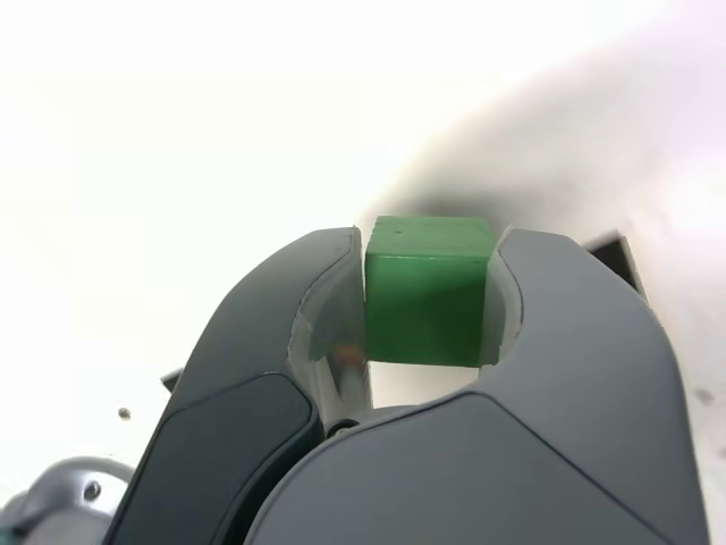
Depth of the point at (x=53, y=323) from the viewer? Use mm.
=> about 275mm
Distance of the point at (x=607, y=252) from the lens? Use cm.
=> about 24.3cm
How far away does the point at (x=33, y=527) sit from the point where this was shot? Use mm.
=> about 301mm
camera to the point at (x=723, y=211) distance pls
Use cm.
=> about 23.2cm
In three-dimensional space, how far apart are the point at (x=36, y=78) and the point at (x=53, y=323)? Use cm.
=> about 14.3cm
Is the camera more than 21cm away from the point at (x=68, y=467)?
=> yes
